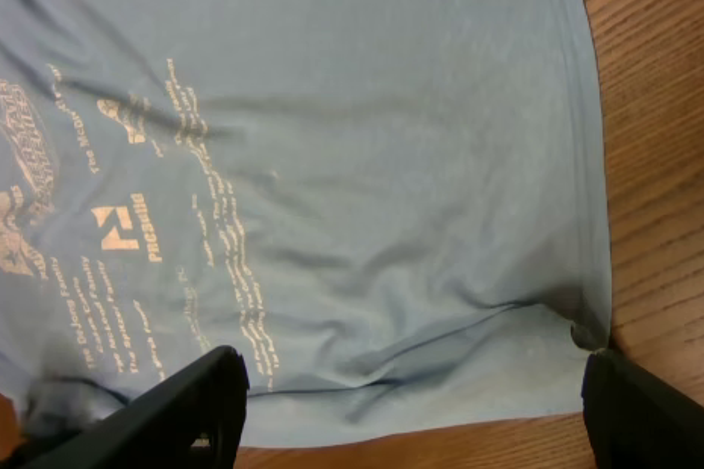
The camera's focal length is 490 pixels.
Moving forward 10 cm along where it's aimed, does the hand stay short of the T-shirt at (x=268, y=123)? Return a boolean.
True
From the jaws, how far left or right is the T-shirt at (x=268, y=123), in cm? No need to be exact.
9 cm to the left
